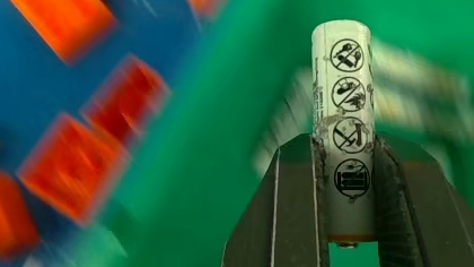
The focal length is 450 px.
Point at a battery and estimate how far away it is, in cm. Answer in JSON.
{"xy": [344, 135], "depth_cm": 9.1}
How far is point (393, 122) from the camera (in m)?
0.19
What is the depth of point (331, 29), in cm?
10.4
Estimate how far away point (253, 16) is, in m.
0.14
